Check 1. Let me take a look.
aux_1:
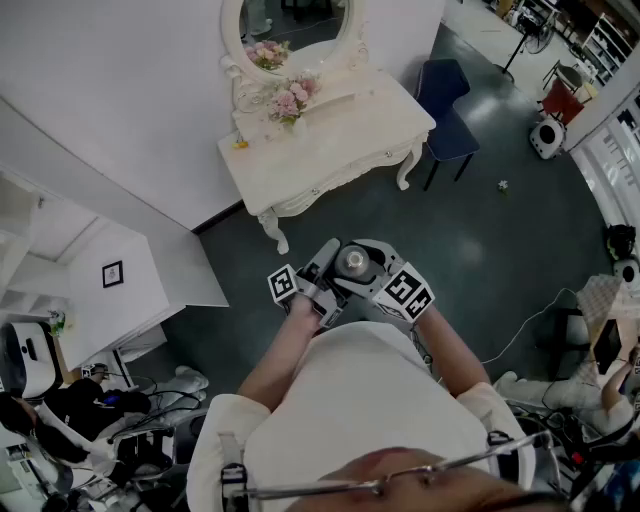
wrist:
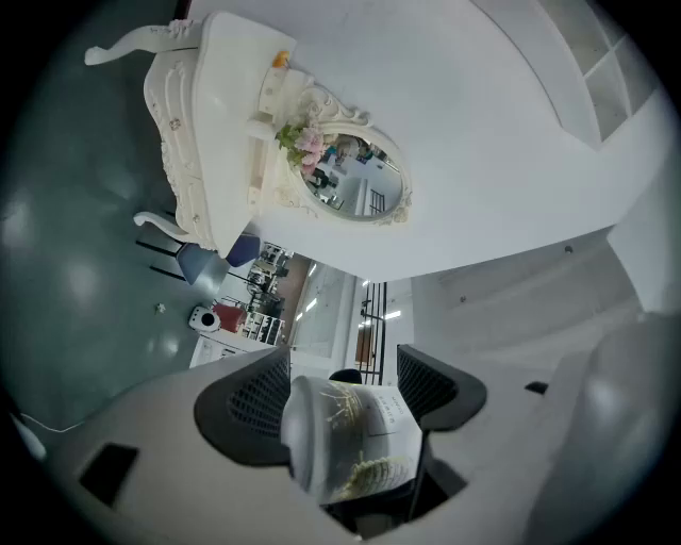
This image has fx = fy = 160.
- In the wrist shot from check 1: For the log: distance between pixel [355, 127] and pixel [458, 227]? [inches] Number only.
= 31.7
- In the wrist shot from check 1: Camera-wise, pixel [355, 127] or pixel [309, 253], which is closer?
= pixel [355, 127]
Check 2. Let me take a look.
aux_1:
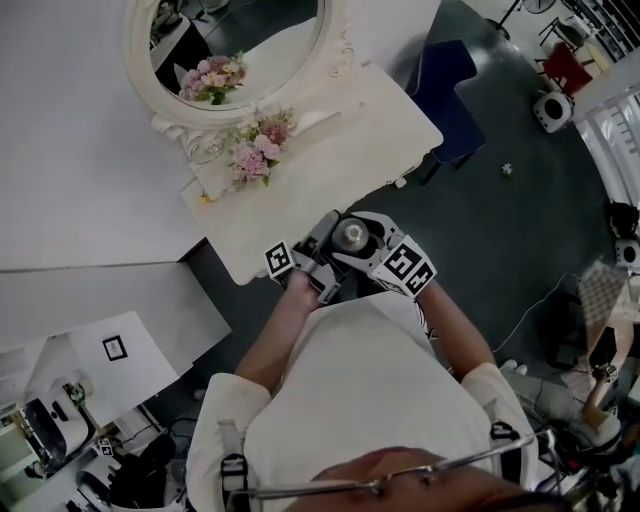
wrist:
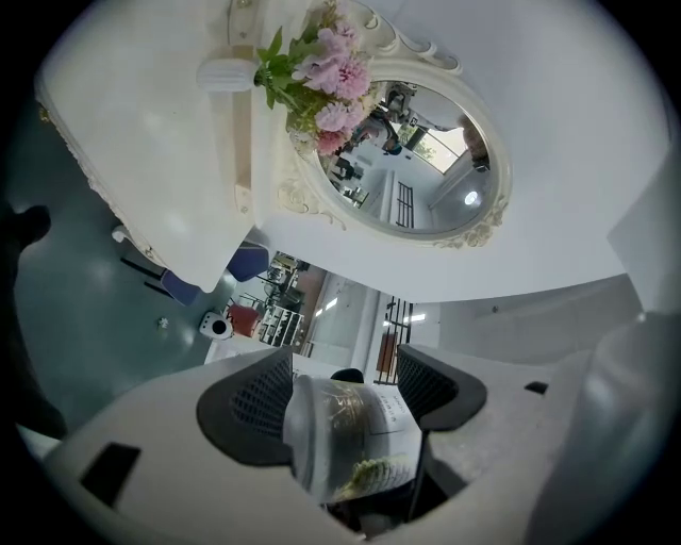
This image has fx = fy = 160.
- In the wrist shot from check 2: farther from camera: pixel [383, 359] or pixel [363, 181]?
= pixel [363, 181]
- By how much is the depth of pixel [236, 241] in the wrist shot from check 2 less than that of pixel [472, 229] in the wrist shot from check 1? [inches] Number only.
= 10.2
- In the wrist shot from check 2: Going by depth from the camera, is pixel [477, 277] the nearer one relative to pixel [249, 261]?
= Yep
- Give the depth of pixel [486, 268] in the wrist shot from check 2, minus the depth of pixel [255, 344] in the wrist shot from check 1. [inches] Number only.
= -69.8
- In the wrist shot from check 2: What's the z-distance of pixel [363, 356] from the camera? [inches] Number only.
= 105.7
